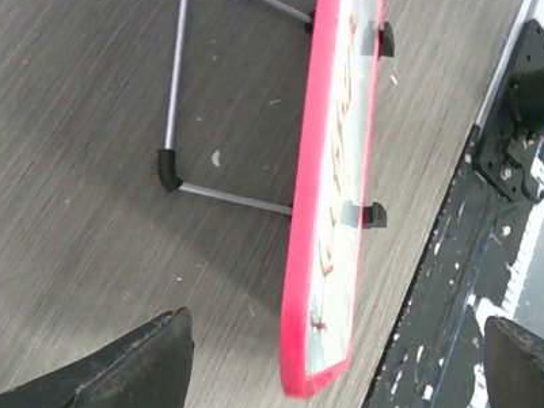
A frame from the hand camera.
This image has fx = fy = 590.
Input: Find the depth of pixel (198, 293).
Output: Its depth is about 37.6 centimeters.
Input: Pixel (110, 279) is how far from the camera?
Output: The camera is 35.0 centimeters from pixel (110, 279).
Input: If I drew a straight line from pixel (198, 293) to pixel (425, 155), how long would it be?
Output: It comes to 24.0 centimeters.
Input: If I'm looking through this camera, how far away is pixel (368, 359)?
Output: Approximately 43.7 centimeters.
